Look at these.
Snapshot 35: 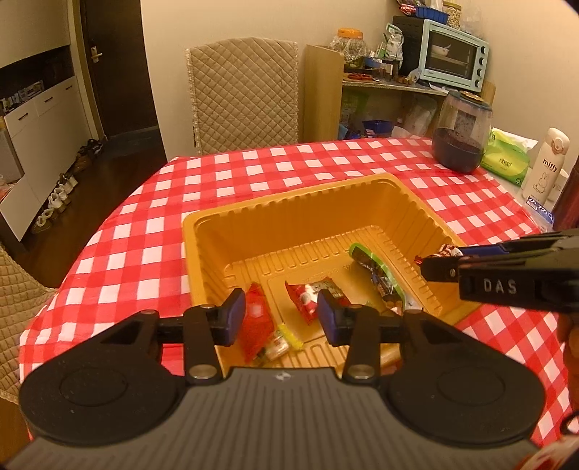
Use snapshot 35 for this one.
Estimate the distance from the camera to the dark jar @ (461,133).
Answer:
Estimated at 42.7 cm.
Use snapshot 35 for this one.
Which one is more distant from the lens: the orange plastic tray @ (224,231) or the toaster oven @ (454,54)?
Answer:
I'd go with the toaster oven.
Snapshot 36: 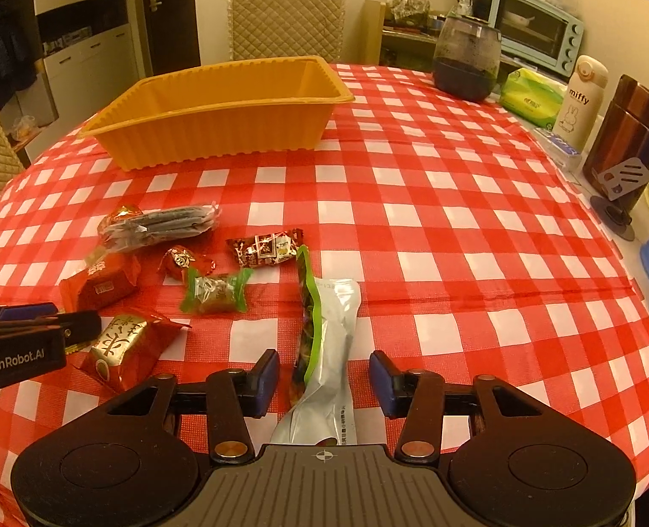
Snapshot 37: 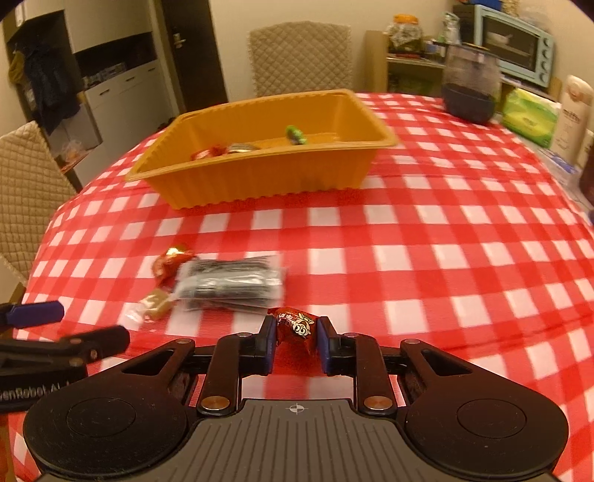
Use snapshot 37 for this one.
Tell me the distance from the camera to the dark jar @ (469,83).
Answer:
Looks like 37.7 cm.
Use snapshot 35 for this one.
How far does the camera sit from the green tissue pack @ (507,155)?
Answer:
I'd say 46.7 cm.
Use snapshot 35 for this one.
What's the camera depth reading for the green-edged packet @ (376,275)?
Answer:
Somewhere near 27.2 cm.
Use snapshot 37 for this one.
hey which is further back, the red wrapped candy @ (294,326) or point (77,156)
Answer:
Point (77,156) is farther.
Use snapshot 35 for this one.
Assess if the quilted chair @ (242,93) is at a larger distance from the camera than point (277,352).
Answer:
Yes
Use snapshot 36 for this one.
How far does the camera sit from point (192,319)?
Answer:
Close to 18.2 cm.
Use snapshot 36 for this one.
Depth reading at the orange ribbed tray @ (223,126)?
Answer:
Somewhere near 26.9 cm.
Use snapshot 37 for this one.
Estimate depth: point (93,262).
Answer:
Depth: 25.8 cm.
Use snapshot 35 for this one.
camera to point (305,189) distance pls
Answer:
31.5 cm or so.
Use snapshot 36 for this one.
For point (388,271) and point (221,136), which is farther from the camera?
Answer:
Point (221,136).
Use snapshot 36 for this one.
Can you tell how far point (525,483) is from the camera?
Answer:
Close to 3.9 cm.
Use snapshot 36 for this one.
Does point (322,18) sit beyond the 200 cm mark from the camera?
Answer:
No
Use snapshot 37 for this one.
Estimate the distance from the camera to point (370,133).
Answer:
27.4 cm, roughly.
